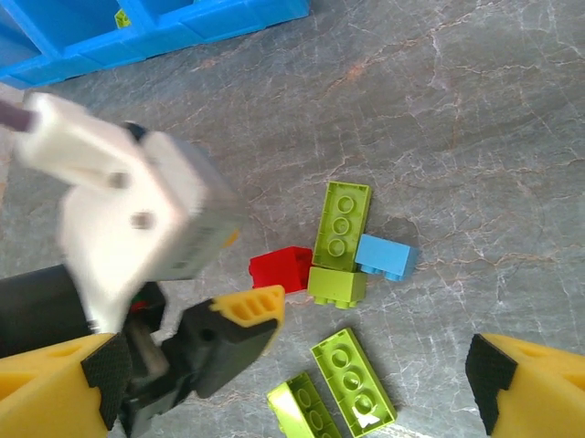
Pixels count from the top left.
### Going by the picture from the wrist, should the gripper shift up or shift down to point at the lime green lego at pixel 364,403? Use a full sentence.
Aiming the end effector at the lime green lego at pixel 364,403 requires, in the camera image, a move down.

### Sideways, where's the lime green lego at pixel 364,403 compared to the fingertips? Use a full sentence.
In the left-right direction, the lime green lego at pixel 364,403 is displaced from the claw by 5 cm right.

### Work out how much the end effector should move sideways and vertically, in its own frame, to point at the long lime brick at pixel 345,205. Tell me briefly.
Move the gripper 4 cm right and 4 cm down.

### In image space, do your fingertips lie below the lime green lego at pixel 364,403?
No.

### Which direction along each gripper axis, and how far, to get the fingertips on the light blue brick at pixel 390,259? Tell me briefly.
Go 6 cm right, 5 cm down and 12 cm forward.

